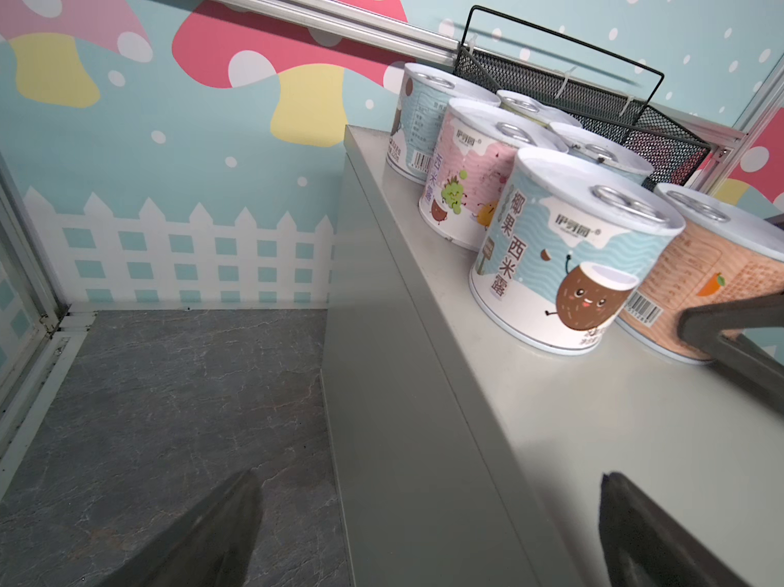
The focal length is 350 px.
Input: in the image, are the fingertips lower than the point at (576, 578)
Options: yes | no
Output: no
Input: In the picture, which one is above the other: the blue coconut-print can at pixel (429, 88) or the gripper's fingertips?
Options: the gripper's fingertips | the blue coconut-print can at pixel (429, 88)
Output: the blue coconut-print can at pixel (429, 88)
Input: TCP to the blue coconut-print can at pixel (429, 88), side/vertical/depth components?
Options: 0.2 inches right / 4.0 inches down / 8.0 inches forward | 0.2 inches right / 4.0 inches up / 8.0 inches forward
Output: 0.2 inches right / 4.0 inches up / 8.0 inches forward
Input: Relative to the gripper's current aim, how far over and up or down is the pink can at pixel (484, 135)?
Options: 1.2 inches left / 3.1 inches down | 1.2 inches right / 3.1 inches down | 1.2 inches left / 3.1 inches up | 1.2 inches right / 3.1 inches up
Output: 1.2 inches right / 3.1 inches up
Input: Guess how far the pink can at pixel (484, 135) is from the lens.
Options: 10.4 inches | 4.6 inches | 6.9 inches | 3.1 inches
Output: 6.9 inches
